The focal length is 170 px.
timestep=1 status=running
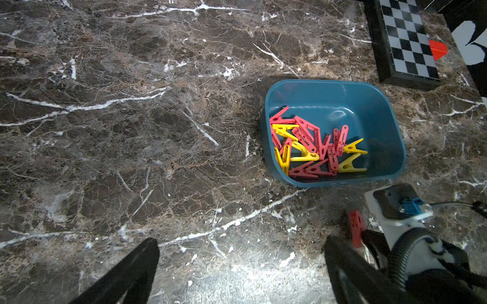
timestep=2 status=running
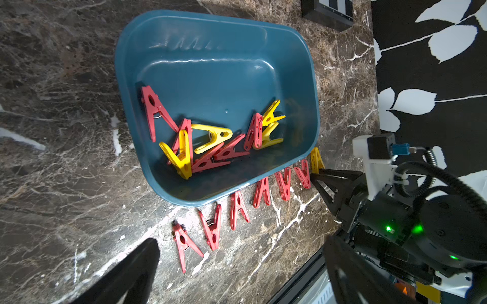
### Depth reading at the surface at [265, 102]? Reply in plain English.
Looks like 285 mm.

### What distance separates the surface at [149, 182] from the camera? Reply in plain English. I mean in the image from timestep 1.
About 265 mm from the camera.

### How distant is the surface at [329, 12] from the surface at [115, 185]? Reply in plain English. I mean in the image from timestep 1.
I get 605 mm.

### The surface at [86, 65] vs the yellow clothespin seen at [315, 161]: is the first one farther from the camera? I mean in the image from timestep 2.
No

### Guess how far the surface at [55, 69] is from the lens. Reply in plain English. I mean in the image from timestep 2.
It's 155 mm away.

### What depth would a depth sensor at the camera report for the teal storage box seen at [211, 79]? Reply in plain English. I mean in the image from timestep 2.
The camera is 231 mm from the teal storage box seen at [211, 79].

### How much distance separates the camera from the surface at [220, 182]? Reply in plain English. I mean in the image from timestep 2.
196 mm, roughly.

